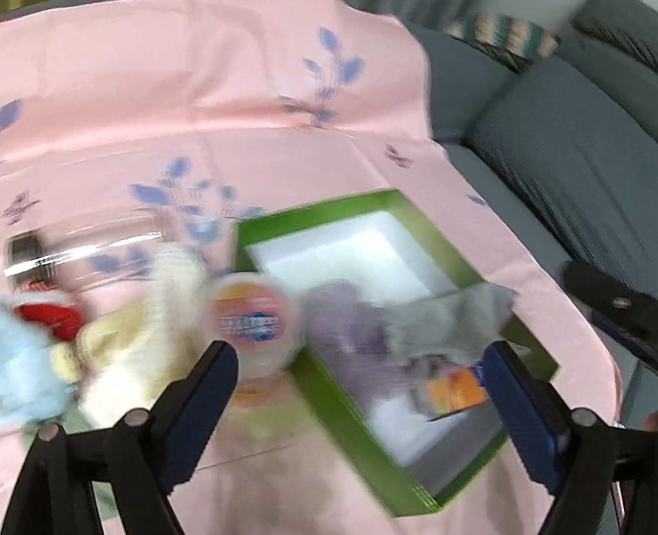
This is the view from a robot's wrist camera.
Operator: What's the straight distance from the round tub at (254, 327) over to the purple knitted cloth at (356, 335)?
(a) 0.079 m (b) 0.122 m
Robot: b
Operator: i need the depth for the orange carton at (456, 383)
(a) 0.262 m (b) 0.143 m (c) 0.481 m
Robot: a
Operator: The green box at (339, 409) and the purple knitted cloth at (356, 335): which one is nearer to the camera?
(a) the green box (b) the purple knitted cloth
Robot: a
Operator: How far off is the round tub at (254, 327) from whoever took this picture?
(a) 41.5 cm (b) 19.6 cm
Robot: b
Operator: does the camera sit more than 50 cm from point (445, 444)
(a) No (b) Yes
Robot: a
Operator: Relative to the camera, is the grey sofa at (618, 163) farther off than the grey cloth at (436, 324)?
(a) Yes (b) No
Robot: a
